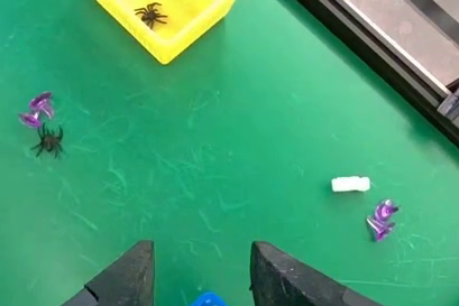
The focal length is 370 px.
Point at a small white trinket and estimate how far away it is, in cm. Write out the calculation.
Pixel: (347, 184)
Opposite edges: (331, 184), (369, 183)
Size in pixels = √((369 - 331)² + (184 - 183)²) = 38 px
Physical size ≈ 3.5 cm
Depth = focal length · physical size / size in pixels = 370 · 3.5 / 38 = 34.1 cm
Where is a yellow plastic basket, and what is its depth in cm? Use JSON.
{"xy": [162, 43], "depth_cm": 30.8}
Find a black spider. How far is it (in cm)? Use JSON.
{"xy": [49, 140], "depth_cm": 33.3}
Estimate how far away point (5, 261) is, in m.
0.311
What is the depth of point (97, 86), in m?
0.346
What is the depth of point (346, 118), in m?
0.350
